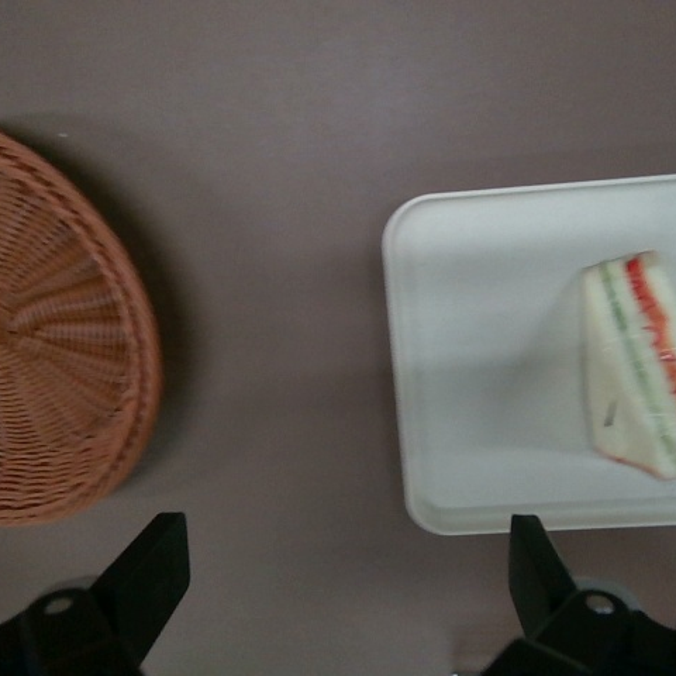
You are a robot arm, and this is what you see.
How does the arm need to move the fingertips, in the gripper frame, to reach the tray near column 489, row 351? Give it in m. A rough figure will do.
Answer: right: 0.08; up: 0.01; forward: 0.24
